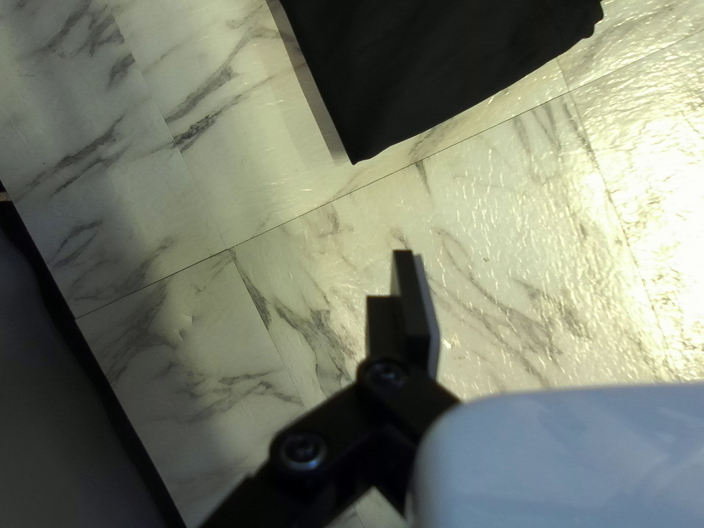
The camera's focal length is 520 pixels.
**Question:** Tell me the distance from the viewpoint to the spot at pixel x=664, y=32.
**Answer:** About 42 cm.

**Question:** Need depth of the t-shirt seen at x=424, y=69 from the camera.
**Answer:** About 40 cm.

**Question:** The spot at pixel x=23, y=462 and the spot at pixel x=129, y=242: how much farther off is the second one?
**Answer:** About 6 cm.

